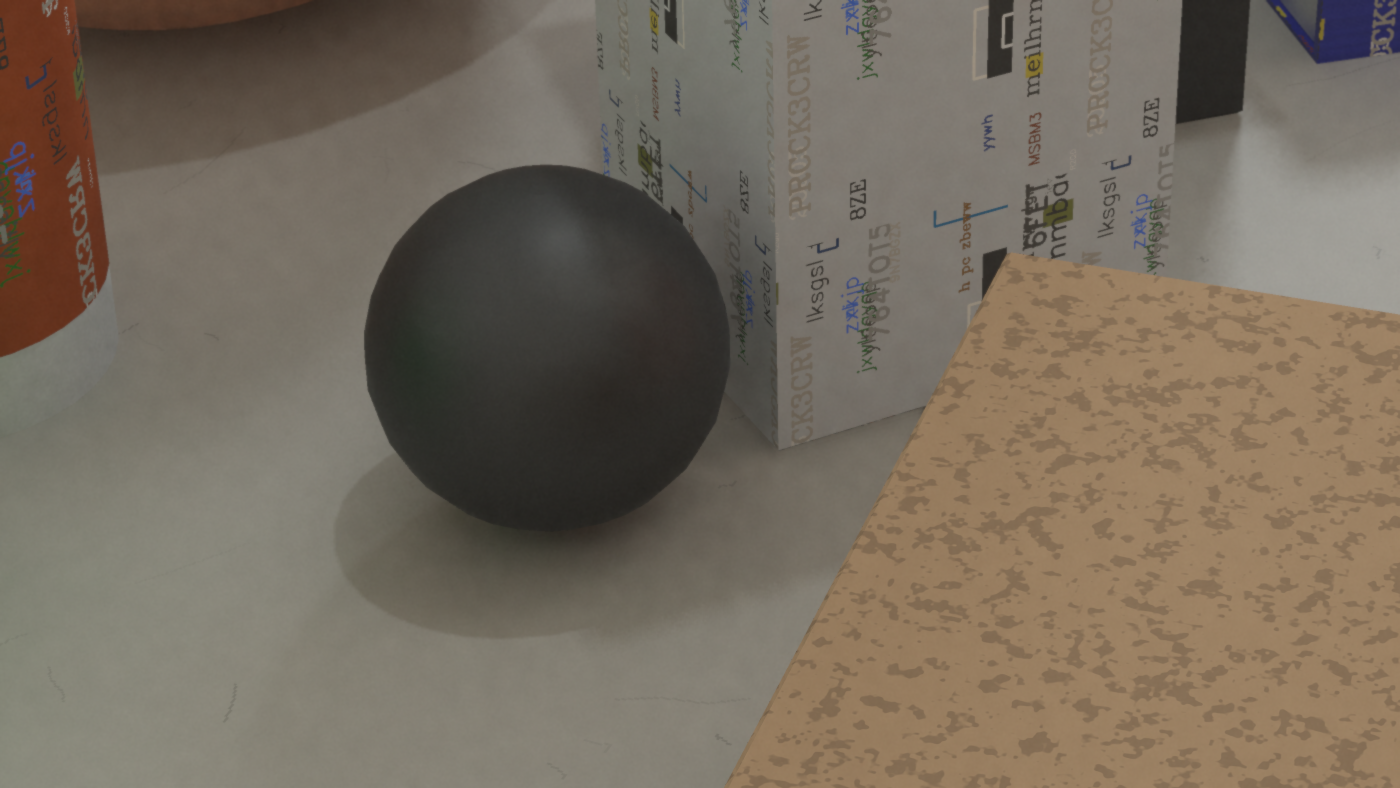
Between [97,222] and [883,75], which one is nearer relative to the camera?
[883,75]

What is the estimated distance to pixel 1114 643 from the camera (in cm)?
41.3

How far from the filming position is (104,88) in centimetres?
69.7

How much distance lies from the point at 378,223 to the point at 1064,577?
0.838ft

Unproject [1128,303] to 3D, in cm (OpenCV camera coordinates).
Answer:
(5.6, -1.2, 47.2)

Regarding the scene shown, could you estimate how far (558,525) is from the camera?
55.7cm

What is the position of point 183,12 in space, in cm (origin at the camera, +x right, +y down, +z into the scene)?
(-9.7, -7.2, 68.7)

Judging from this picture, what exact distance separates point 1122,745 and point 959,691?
0.020m

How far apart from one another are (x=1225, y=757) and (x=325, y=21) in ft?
1.198

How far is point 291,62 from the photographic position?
704 millimetres

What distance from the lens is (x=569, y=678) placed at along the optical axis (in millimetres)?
542

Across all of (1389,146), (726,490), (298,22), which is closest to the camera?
(726,490)

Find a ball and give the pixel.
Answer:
[547, 348]

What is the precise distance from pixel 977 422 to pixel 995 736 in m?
0.061

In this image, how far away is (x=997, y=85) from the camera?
57.2 cm

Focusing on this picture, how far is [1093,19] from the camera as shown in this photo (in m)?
0.574

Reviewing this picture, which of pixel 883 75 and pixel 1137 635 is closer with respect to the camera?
pixel 1137 635

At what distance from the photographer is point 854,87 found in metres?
0.559
